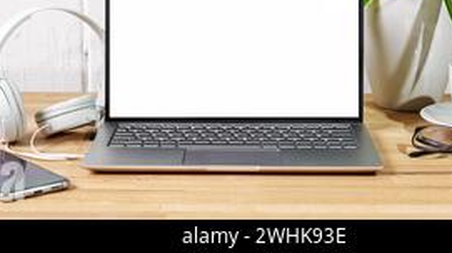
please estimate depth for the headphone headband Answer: Approximately 5.0 ft
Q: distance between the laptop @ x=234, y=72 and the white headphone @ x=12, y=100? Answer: Approximately 0.9 ft
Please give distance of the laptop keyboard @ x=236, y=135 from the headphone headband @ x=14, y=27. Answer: Approximately 1.0 ft
